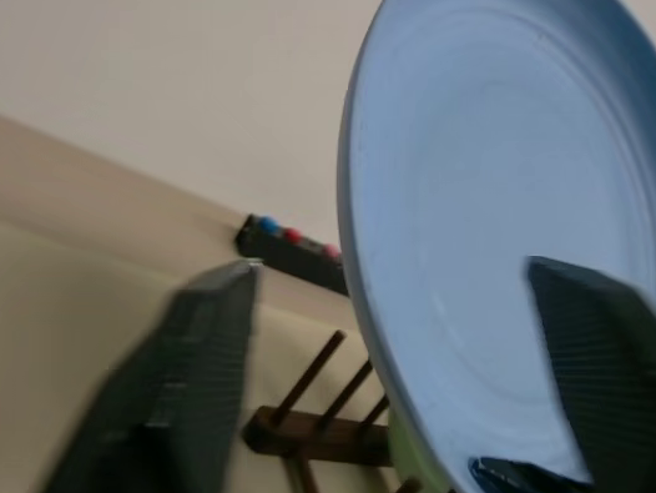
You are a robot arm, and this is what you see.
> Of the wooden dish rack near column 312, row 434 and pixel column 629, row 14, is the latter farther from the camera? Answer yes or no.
No.
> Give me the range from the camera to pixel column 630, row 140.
Approx. 223 mm.
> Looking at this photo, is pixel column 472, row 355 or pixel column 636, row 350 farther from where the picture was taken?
Pixel column 472, row 355.
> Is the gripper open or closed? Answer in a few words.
Open, with its fingers apart
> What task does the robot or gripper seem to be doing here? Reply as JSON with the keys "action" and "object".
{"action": "placing in or taking from a rack", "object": "plate"}
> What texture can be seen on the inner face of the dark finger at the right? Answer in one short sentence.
It has fine parallel ridges.
